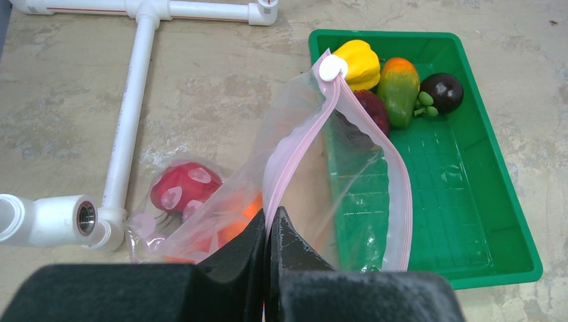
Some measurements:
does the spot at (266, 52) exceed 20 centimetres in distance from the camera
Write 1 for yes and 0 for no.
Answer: 1
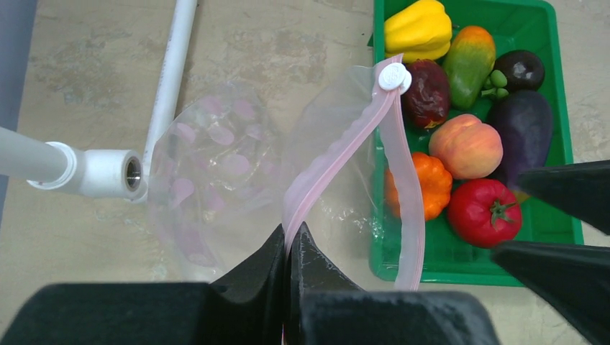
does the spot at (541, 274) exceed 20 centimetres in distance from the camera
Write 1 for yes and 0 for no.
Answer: 0
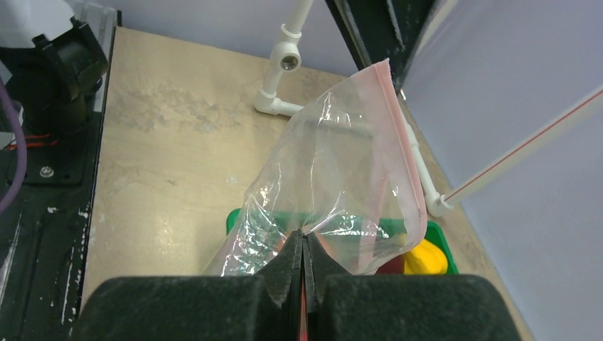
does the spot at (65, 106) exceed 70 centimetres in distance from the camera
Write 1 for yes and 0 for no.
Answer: 0
